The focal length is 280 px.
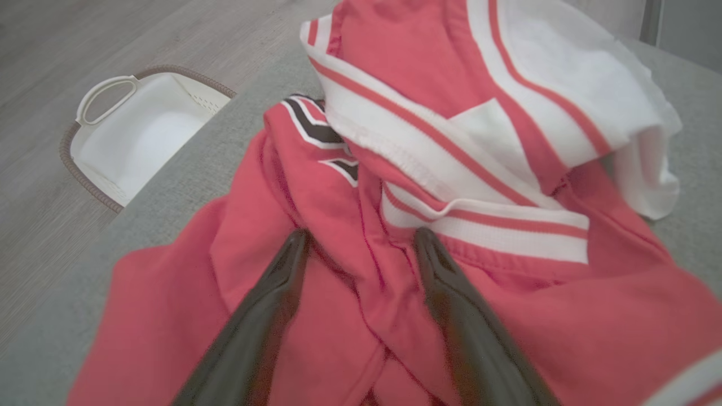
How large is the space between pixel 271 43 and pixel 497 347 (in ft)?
2.93

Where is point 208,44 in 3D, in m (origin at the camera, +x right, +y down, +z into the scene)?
(-0.416, -0.466, 0.736)

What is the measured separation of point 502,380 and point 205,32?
1002 millimetres

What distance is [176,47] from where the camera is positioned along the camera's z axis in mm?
730

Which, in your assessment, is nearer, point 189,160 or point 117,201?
point 189,160

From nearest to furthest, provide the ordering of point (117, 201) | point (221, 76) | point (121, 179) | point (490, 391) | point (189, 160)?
point (490, 391) → point (189, 160) → point (117, 201) → point (121, 179) → point (221, 76)

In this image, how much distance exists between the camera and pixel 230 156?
0.15 m

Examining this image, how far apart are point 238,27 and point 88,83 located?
0.41 m

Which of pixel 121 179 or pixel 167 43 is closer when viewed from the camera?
pixel 121 179

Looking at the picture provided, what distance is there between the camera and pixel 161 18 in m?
0.78

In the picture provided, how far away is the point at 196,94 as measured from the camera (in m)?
0.46

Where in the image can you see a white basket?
[136, 135]

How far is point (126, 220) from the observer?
0.457 ft

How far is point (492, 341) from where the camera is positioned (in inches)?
2.48

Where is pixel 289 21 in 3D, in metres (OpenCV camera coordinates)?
(-0.208, -0.565, 0.788)

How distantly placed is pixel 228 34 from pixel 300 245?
2.990ft

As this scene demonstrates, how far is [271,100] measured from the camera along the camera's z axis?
16.6 centimetres

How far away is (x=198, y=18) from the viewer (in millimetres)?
780
